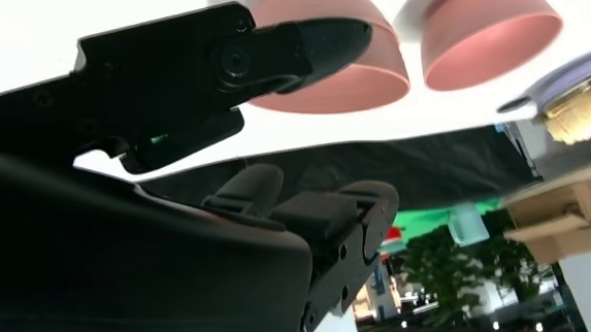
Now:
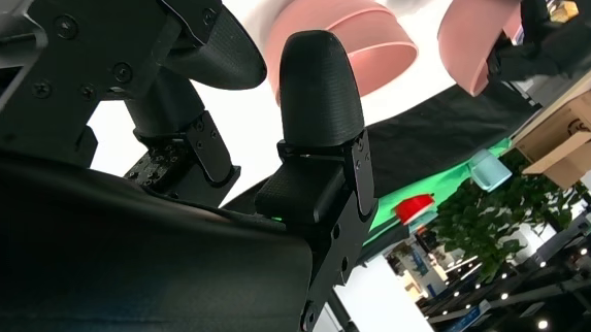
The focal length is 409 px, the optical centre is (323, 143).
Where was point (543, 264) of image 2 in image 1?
[495, 325]
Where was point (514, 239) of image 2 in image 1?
[475, 294]
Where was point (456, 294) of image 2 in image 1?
[403, 323]
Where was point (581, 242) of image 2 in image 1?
[539, 318]
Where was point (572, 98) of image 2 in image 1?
[579, 181]
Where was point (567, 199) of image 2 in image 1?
[541, 274]
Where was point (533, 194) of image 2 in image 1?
[509, 257]
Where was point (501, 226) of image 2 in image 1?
[467, 276]
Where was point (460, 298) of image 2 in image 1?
[405, 329]
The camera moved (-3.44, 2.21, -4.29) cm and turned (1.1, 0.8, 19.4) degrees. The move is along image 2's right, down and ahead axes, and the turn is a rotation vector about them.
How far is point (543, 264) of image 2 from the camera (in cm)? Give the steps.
Match in image 1: (495, 325)
Lens distortion: small
Corrected for the turn = (495, 325) rotated by (-1.1, -0.8, -19.4) degrees = (542, 266)
Disparity in y = 266 - 264 = 2 px, too small to triangulate
Depth by eye ≈ 471.0 cm
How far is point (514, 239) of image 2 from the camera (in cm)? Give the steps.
Match in image 1: (475, 294)
Lens distortion: small
Corrected for the turn = (475, 294) rotated by (-1.1, -0.8, -19.4) degrees = (512, 244)
Disparity in y = 244 - 239 = 5 px, too small to triangulate
Depth by eye ≈ 418.6 cm
